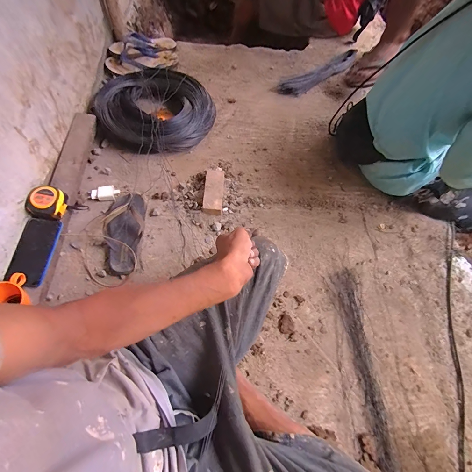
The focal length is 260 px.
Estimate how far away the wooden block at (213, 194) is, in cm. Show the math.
Edge pixels: (215, 168), (211, 214)
True span ≈ 13.8 cm
Span in pixels = sqrt((215 - 211)^2 + (214 - 168)^2) = 46 px
Depth = focal length * true span / span in pixels = 260 * 13.8 / 46 = 78.0 cm
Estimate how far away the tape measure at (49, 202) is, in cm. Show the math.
Edge pixels: (25, 202), (67, 202)
True span ≈ 10.2 cm
Span in pixels = 67 - 25 = 42 px
Depth = focal length * true span / span in pixels = 260 * 10.2 / 42 = 63.1 cm
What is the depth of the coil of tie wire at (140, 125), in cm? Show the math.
Edge pixels: (90, 110), (216, 110)
True span ≈ 41.5 cm
Span in pixels = 216 - 90 = 126 px
Depth = focal length * true span / span in pixels = 260 * 41.5 / 126 = 85.6 cm
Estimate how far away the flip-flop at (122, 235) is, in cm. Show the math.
Edge pixels: (129, 193), (119, 276)
True span ≈ 22.4 cm
Span in pixels = sqrt((129 - 119)^2 + (276 - 193)^2) = 84 px
Depth = focal length * true span / span in pixels = 260 * 22.4 / 84 = 69.3 cm
